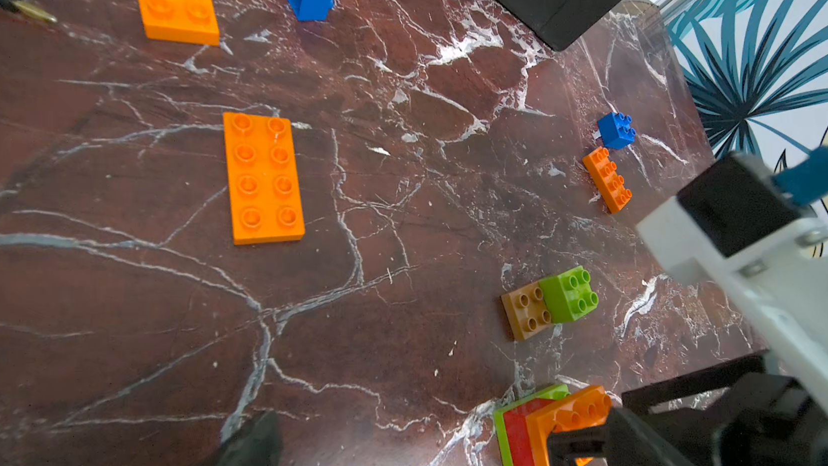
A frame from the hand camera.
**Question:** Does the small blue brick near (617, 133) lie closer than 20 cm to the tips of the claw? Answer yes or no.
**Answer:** no

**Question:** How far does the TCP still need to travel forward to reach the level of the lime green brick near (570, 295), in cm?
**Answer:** Approx. 13.4 cm.

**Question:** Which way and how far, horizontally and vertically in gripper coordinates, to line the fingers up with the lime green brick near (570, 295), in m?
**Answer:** Shift 0.093 m to the right and 0.058 m down.

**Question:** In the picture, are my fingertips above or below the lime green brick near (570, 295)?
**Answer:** The fingertips appear below the lime green brick near (570, 295) in the picture.

